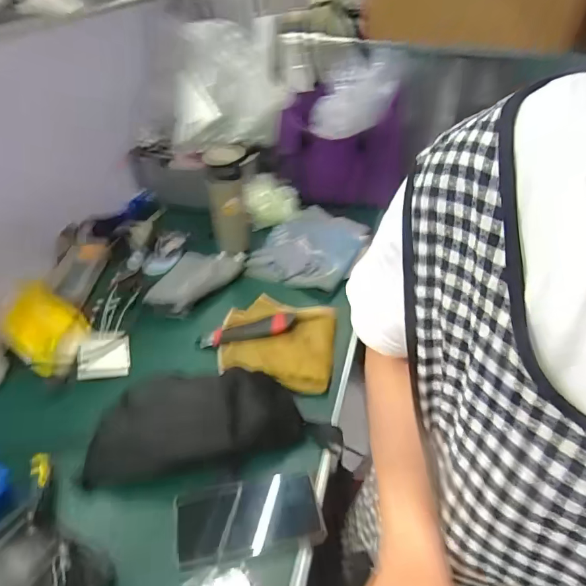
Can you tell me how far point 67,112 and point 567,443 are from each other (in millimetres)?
1063

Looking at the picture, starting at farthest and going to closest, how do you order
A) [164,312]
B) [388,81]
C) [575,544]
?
[388,81] → [164,312] → [575,544]

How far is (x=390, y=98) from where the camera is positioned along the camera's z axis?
89.2cm

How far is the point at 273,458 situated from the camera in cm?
53.8

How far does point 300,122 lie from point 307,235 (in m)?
0.242

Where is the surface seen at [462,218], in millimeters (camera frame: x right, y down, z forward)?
(95, -42, 236)

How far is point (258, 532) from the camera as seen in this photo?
474mm

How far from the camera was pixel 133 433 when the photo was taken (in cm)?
47.9

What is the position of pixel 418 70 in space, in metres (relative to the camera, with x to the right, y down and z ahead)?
(0.266, -0.472, 0.891)

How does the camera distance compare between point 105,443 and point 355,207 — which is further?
point 355,207

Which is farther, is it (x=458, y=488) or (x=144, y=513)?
(x=144, y=513)

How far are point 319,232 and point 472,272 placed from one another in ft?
2.250

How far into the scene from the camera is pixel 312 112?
35.14 inches

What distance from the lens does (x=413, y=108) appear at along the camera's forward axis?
0.921 m

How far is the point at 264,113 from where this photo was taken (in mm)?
918

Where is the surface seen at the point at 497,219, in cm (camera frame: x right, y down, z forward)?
(10.4, -3.8, 21.6)

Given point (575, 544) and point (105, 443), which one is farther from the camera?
point (105, 443)

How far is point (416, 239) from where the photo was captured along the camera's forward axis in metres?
0.260

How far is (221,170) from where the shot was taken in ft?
2.508

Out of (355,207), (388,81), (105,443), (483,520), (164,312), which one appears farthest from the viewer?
(355,207)

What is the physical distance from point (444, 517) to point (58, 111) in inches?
40.38

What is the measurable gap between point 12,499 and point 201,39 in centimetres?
84.6

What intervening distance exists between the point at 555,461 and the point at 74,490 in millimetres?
545
